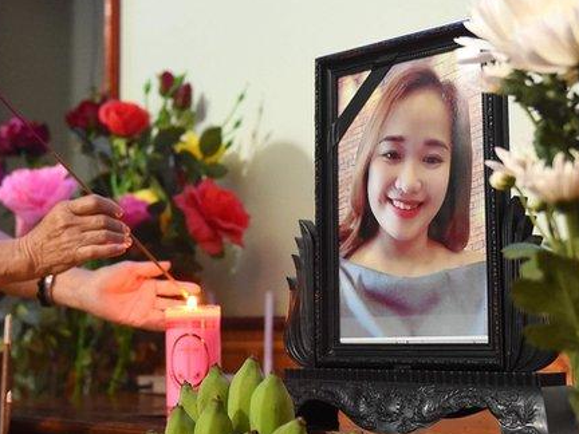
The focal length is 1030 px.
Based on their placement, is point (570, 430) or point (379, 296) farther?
point (379, 296)

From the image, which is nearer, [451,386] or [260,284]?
[451,386]

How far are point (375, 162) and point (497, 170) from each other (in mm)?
273

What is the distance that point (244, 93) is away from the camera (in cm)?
156

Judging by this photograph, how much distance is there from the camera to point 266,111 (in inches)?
60.1

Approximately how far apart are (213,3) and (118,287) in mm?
559

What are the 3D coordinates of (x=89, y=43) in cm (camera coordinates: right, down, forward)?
(-53, -46, 268)

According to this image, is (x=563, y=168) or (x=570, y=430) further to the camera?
(x=570, y=430)

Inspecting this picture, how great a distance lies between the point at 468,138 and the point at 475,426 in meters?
0.31

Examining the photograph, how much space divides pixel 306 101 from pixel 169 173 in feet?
0.76

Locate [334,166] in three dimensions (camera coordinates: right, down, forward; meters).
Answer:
(0.05, -0.05, 1.05)

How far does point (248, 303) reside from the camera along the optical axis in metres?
1.51

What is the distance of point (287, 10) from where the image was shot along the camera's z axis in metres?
1.51

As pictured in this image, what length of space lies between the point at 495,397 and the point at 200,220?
64 centimetres

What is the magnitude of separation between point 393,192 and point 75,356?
720 millimetres

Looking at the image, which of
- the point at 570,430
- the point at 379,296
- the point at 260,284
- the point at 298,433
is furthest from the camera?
the point at 260,284

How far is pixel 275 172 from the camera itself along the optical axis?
1.50 metres

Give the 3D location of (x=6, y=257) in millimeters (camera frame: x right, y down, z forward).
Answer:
(-311, 45, 1108)

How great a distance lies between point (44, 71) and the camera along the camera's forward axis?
106 inches

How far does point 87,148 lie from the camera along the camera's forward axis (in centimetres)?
157

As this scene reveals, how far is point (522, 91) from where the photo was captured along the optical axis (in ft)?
2.00

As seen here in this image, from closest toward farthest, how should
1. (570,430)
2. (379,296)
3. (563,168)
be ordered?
(563,168) < (570,430) < (379,296)

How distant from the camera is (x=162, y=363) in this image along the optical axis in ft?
5.14
